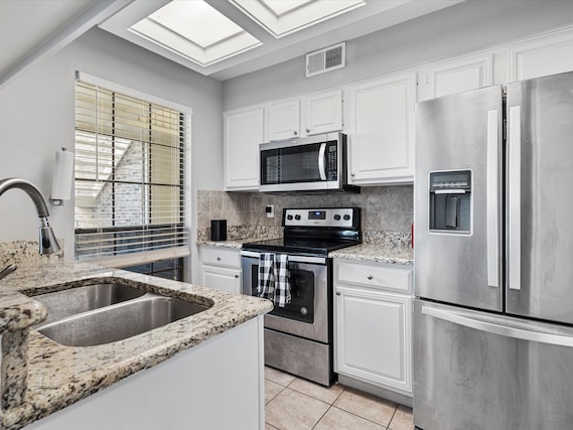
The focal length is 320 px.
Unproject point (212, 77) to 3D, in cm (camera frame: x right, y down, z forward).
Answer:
(-71, -134, 310)

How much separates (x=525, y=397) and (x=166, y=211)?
264 cm

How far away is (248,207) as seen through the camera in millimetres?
3453

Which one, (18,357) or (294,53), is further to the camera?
(294,53)

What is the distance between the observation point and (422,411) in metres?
1.67

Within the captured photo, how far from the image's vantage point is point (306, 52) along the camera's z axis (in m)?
2.65

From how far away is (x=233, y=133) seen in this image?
311 cm

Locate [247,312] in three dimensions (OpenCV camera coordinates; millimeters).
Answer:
(-109, 272, 890)

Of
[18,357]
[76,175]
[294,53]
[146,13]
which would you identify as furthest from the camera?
[294,53]

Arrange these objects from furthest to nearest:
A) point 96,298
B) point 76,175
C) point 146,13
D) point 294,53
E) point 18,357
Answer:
1. point 294,53
2. point 76,175
3. point 146,13
4. point 96,298
5. point 18,357

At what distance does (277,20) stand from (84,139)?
4.97ft

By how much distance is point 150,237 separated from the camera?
8.71ft

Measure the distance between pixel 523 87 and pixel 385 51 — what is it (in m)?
1.15

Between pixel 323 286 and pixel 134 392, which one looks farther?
pixel 323 286

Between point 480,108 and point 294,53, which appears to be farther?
point 294,53

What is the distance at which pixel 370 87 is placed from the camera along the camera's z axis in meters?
2.32

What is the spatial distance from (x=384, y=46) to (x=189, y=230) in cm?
217

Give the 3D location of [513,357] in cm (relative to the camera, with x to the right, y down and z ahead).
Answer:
(102, 64, 142)

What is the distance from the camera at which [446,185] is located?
1603 mm

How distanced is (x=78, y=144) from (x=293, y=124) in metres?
1.58

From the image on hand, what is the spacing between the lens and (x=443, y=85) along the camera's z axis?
204 cm

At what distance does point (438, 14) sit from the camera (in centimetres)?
211

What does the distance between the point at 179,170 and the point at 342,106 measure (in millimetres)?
1527
